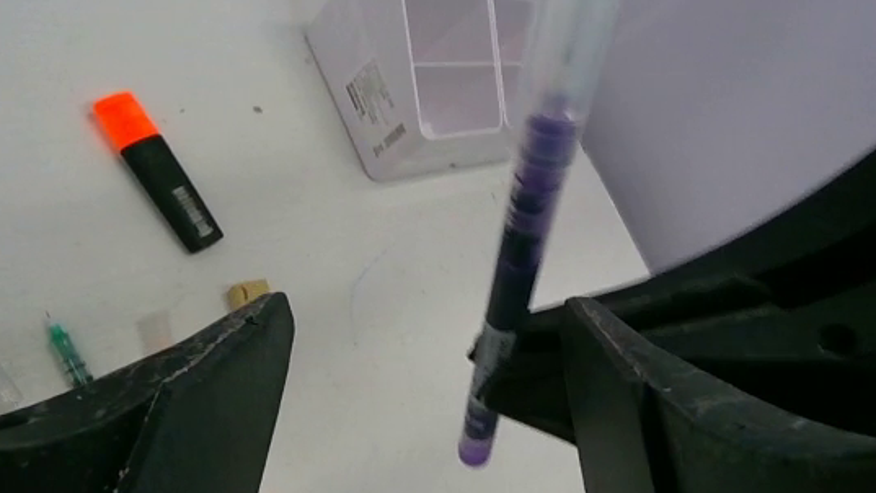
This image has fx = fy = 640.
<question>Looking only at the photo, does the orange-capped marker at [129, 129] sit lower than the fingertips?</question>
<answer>no</answer>
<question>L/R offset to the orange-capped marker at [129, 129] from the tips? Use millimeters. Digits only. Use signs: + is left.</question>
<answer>183</answer>
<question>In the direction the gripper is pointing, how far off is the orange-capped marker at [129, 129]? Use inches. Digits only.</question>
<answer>8</answer>
